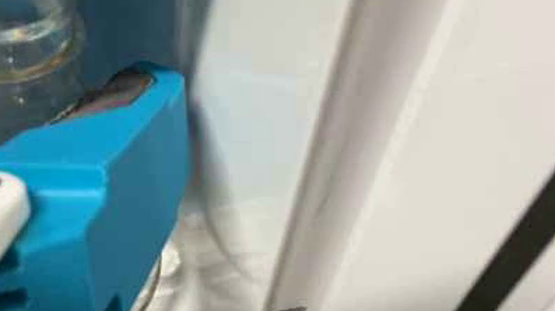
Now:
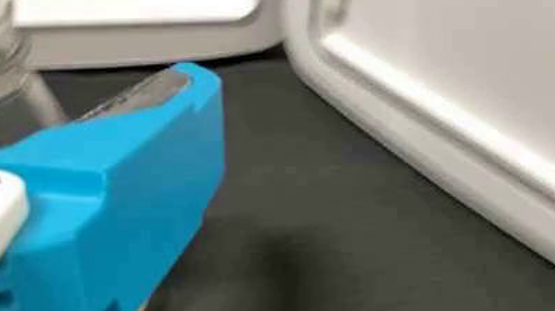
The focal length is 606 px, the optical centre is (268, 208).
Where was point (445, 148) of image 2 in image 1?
out of view
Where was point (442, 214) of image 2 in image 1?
out of view
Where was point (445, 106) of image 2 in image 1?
out of view
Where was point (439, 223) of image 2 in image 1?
out of view
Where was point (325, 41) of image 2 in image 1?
out of view
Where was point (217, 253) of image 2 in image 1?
out of view
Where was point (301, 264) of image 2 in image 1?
out of view
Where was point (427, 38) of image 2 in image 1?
out of view
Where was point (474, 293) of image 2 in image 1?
out of view
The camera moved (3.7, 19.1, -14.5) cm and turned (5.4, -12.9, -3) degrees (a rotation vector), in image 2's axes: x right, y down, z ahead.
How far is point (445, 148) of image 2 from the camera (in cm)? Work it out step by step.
Same point in image 1: out of view, so can't triangulate
Estimated depth ≈ 26.3 cm
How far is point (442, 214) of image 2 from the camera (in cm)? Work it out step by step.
Same point in image 1: out of view, so can't triangulate
Estimated depth ≈ 27.1 cm
